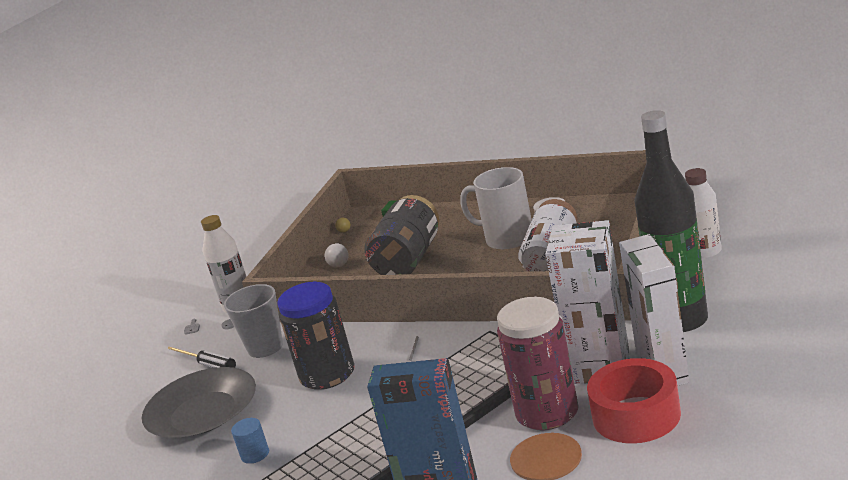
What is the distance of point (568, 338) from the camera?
1.458 m

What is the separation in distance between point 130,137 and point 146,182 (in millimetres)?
337

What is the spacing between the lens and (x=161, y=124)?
2.808 meters

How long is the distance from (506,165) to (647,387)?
2.145 ft

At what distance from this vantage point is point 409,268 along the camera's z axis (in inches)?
71.47

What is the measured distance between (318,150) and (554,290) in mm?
1100

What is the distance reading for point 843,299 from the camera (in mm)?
1531

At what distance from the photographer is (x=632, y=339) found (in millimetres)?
1553

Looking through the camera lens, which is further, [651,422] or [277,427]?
[277,427]

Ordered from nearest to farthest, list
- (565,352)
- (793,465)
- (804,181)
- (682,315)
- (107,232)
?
(793,465)
(565,352)
(682,315)
(804,181)
(107,232)

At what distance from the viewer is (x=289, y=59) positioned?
3.067 metres

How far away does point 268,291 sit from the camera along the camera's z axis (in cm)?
172.8

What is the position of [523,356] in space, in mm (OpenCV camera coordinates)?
(118, 138, 1364)

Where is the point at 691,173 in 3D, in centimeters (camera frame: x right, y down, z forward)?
(38.8, -9.6, 166.7)

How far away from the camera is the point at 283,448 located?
1501 millimetres

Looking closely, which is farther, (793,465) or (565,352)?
(565,352)

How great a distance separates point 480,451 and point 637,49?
1.400m

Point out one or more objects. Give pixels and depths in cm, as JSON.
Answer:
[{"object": "bottle", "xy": [222, 259], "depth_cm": 181.9}]
